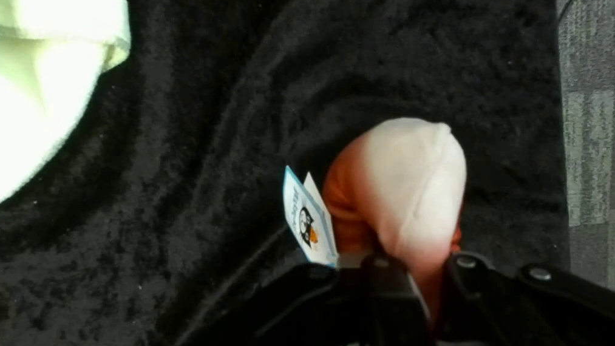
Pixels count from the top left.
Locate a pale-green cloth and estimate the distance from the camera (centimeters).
x=24, y=77, 20.9 cm
